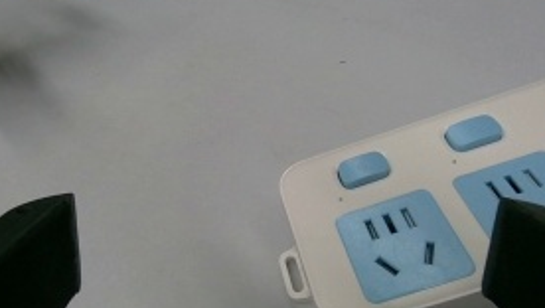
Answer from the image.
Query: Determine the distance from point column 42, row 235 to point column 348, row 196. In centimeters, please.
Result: 10.9 cm
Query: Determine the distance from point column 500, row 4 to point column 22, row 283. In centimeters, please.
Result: 27.3 cm
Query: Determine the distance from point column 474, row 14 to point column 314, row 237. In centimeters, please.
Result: 17.9 cm
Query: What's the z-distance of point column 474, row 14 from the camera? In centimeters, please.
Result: 25.5 cm
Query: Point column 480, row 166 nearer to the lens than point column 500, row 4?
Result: yes
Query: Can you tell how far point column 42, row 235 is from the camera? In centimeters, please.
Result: 7.4 cm
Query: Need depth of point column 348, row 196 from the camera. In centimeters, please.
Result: 15.9 cm
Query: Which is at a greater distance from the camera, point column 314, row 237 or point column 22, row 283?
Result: point column 314, row 237
